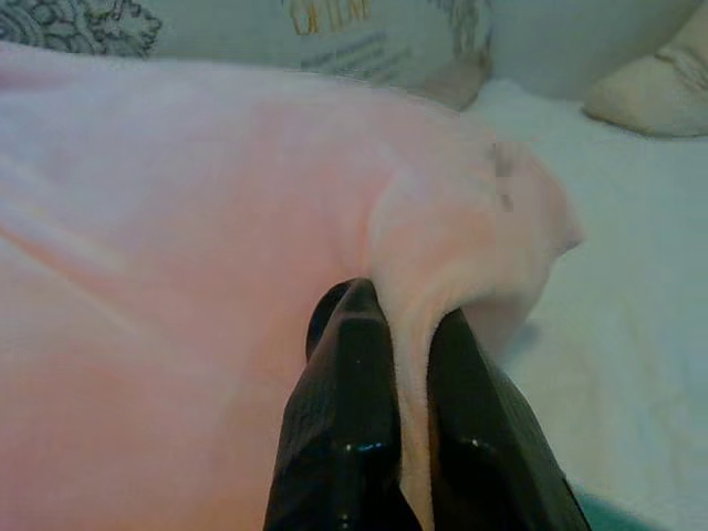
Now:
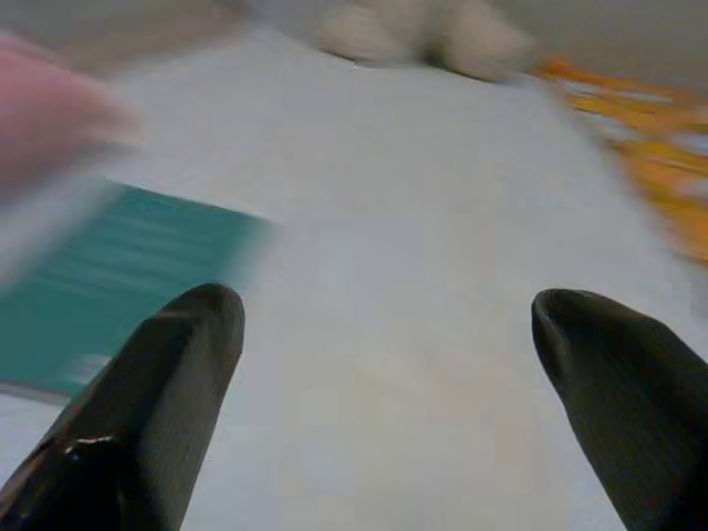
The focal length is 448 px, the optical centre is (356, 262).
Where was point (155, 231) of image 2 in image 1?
out of view
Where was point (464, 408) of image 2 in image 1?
out of view
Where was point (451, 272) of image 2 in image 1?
out of view
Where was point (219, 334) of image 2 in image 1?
on the gripper
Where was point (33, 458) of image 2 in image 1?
on the gripper
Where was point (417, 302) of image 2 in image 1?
out of view
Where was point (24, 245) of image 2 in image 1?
out of view
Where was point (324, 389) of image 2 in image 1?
out of view
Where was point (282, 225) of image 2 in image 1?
out of view
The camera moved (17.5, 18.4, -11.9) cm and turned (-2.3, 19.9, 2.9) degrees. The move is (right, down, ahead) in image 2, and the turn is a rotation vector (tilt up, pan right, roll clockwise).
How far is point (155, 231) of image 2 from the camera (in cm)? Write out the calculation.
In image 1: out of view, so can't triangulate
Depth by eye ≈ 35.2 cm
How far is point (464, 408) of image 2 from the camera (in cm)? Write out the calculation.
In image 1: out of view, so can't triangulate
Depth by eye ≈ 27.6 cm
